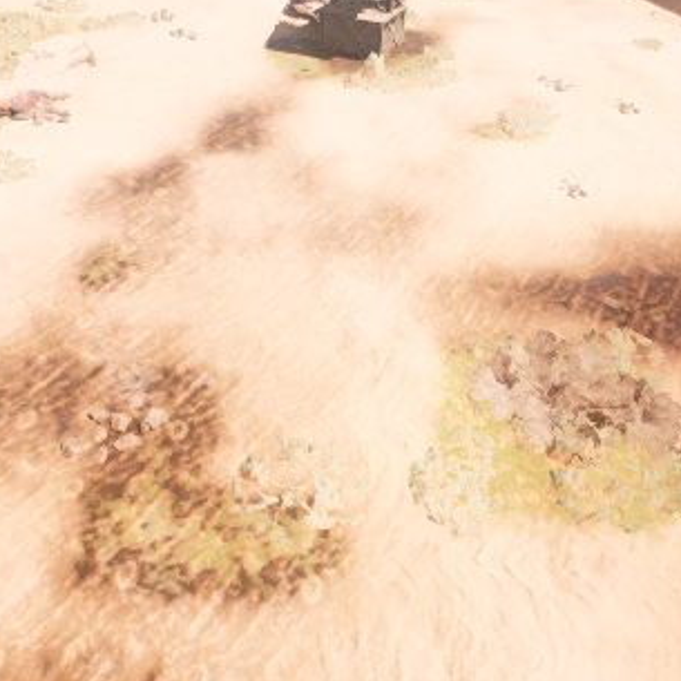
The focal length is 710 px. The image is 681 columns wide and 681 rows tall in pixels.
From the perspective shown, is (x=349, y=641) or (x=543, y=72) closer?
(x=349, y=641)

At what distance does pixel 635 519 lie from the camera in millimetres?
6075

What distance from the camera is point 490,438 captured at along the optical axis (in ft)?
21.6

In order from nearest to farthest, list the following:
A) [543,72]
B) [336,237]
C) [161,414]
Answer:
[161,414] < [336,237] < [543,72]

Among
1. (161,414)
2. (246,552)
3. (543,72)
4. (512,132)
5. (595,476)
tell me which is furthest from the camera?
(543,72)

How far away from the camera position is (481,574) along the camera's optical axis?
571 centimetres

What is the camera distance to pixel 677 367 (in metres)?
7.35

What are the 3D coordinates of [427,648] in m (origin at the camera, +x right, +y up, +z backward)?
(0.63, -2.13, -5.32)

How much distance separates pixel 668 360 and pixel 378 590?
399 cm

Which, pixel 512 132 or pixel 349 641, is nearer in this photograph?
pixel 349 641

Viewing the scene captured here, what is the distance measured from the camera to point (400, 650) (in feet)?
17.4

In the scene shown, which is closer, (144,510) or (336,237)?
(144,510)

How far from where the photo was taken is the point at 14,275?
333 inches

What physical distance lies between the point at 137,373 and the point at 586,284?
203 inches

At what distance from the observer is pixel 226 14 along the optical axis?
16.1m

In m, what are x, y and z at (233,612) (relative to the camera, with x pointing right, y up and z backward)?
(-0.76, -1.93, -5.50)

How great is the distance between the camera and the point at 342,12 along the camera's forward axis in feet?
45.3

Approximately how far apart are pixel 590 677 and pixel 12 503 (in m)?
4.63

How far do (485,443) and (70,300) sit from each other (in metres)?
4.81

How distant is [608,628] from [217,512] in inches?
123

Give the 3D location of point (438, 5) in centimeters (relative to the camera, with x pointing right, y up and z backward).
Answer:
(251, 854, -1714)

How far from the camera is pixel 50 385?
23.5 feet

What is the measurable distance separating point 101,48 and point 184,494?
11.3 metres
